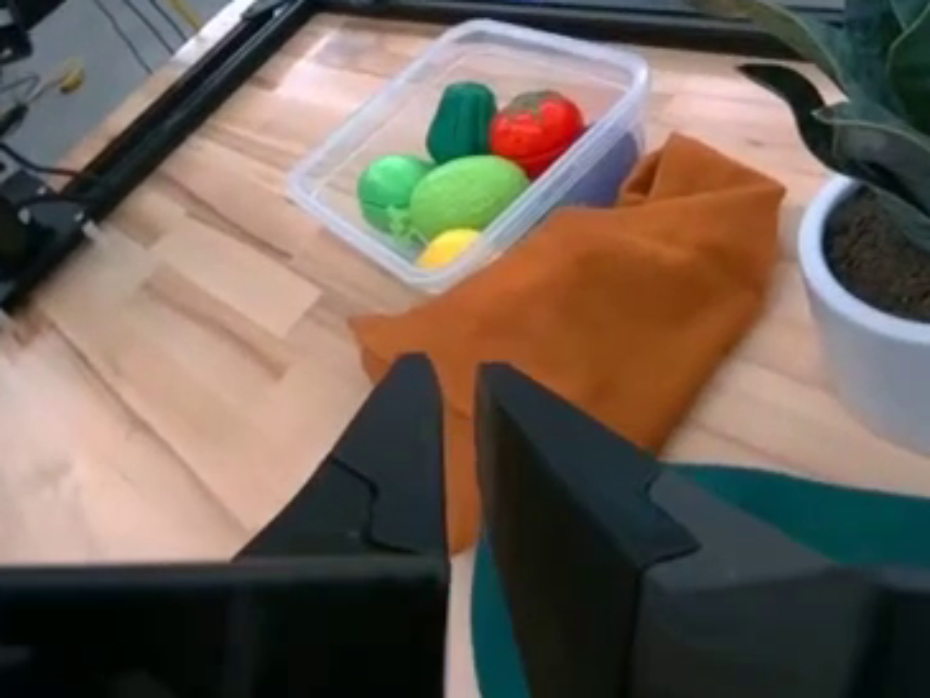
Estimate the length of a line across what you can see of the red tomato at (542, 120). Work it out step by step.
Actual size: about 4.7 cm
Edges: (506, 157), (565, 98)
Size in pixels = sqrt((565 - 506)^2 + (157 - 98)^2) = 83 px
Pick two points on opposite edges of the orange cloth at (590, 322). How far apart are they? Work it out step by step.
Actual size: about 10.6 cm
Edges: (537, 230), (660, 444)
Size in pixels = sqrt((660 - 537)^2 + (444 - 230)^2) = 247 px
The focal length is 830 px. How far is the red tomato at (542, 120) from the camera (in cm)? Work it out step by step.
Distance from the camera = focal length * actual size / size in pixels = 830 * 4.7 / 83 = 47.0 cm
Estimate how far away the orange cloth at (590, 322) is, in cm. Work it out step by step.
Distance from the camera = focal length * actual size / size in pixels = 830 * 10.6 / 247 = 35.6 cm
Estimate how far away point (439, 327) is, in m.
0.385
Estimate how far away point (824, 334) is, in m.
0.305
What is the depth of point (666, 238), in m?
0.367
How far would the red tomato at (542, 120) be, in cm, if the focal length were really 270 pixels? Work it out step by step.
Distance from the camera = focal length * actual size / size in pixels = 270 * 4.7 / 83 = 15.3 cm
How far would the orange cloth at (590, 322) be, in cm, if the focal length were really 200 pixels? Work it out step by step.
Distance from the camera = focal length * actual size / size in pixels = 200 * 10.6 / 247 = 8.6 cm
